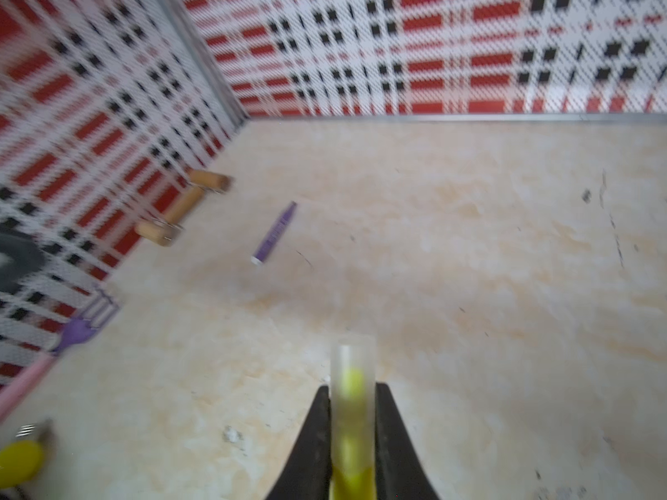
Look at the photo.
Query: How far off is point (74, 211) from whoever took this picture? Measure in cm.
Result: 56.7cm
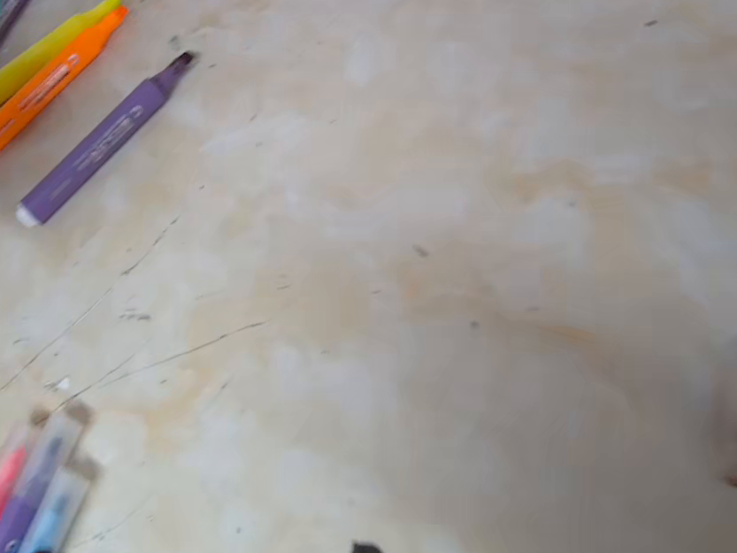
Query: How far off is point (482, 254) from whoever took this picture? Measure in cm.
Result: 26.0cm
